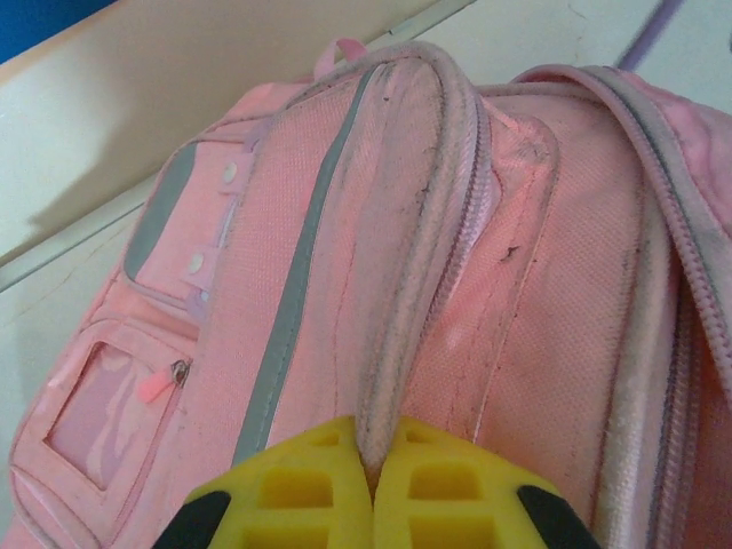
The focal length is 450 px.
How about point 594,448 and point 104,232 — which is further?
point 104,232

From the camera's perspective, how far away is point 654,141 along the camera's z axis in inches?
3.48

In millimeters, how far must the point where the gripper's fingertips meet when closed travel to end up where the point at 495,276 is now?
44

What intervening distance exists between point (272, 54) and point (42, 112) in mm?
184

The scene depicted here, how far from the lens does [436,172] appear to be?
0.298 feet

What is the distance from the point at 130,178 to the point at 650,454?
43.9cm

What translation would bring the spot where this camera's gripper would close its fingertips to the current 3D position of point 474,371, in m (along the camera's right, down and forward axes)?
(0.022, -0.014, 0.004)

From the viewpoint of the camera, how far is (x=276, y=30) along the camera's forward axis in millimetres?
378

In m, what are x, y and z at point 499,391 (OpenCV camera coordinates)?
(0.028, 0.025, 0.095)

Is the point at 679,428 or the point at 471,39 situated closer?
the point at 679,428

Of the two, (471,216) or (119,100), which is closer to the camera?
(471,216)

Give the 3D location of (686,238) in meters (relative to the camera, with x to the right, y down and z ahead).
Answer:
(0.057, -0.006, 0.080)

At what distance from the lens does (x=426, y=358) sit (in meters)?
0.096

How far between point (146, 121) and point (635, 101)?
0.381m

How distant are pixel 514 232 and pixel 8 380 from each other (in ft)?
1.376

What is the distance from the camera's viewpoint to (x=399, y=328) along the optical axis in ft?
0.270

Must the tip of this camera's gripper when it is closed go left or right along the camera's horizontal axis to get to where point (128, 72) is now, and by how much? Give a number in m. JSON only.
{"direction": "left", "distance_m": 0.180}

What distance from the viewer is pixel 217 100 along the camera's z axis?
1.306ft

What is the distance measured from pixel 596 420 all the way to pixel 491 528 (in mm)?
35

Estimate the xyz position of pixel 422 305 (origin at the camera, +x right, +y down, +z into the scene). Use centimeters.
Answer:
(1.1, 0.6, 8.5)

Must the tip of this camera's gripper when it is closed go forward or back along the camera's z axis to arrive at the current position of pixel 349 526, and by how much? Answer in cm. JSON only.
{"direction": "back", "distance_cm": 3.8}

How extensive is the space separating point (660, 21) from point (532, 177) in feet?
1.459

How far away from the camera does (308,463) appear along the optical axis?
72mm

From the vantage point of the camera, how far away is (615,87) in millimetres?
99

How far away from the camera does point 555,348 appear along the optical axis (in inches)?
3.54
